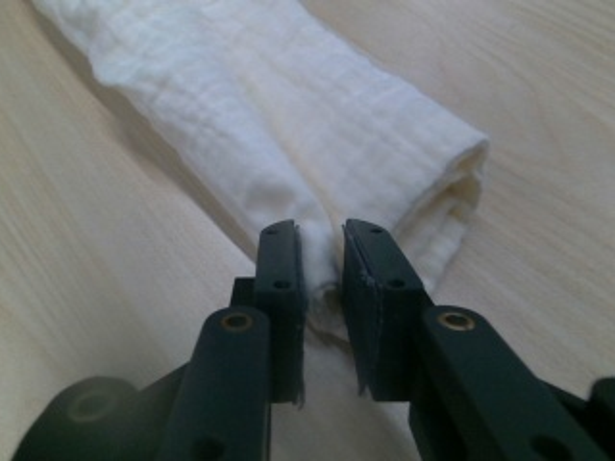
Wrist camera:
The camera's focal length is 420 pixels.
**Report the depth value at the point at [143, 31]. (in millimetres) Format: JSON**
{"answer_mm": 158}

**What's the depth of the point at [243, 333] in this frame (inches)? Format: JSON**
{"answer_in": 2.6}

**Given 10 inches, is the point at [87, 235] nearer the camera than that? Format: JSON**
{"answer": true}

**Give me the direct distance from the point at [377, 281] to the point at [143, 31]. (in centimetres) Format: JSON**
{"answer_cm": 14.3}

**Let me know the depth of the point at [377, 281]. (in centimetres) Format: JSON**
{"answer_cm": 7.4}

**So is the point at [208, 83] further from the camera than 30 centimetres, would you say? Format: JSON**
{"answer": false}

